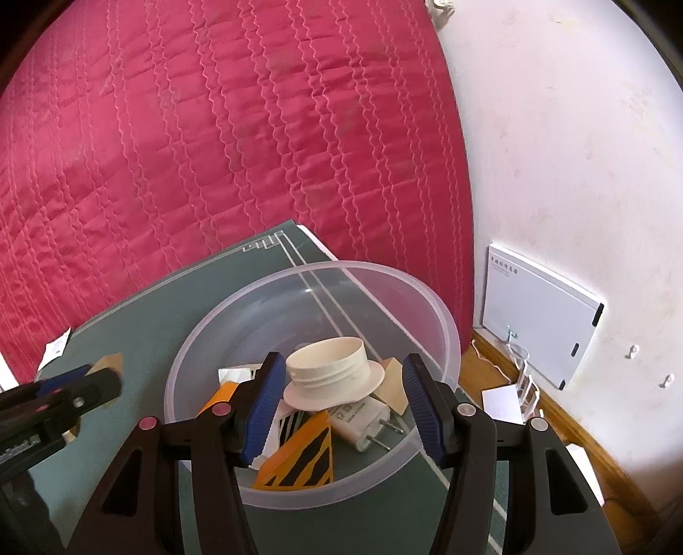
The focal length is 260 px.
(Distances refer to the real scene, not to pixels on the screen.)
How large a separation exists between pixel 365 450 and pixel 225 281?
327 millimetres

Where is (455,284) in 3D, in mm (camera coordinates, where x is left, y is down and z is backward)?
(-358, -12, -785)

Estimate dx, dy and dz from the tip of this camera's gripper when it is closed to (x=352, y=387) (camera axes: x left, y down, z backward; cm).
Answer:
(-0.4, 1.8, -1.0)

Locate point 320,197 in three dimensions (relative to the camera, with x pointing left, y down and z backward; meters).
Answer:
(0.047, -0.191, -0.529)

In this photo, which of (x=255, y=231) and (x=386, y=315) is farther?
(x=255, y=231)

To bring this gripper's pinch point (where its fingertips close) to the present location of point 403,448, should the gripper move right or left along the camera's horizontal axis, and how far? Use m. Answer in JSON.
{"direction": "right", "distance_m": 0.027}

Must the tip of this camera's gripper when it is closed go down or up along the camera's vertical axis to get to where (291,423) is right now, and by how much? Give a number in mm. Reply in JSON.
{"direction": "down", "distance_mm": 41}

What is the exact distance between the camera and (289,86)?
40.2cm

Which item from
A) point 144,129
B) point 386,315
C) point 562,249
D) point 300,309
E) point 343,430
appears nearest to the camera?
point 343,430

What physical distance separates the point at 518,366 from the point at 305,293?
81.0 centimetres

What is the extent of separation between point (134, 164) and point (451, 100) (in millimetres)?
759

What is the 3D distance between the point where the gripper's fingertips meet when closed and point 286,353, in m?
0.106

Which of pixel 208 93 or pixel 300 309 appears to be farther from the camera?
pixel 208 93

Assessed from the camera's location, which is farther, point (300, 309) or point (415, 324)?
point (300, 309)

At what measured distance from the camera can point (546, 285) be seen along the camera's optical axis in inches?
21.02

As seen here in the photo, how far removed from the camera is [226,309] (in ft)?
0.800

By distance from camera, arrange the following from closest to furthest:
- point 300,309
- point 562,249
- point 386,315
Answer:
1. point 386,315
2. point 300,309
3. point 562,249

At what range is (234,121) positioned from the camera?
398mm

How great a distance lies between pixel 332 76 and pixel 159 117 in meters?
0.360

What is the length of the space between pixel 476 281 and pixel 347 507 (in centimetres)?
86.1

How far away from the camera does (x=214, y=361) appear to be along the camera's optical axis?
21.5 centimetres

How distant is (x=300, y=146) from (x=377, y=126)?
0.581 ft

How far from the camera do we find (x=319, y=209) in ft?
1.763

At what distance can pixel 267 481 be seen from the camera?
0.333ft

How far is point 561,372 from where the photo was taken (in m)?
0.535

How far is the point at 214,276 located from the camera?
40.0 cm

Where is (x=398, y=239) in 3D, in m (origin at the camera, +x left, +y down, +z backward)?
(-0.136, -0.120, -0.626)
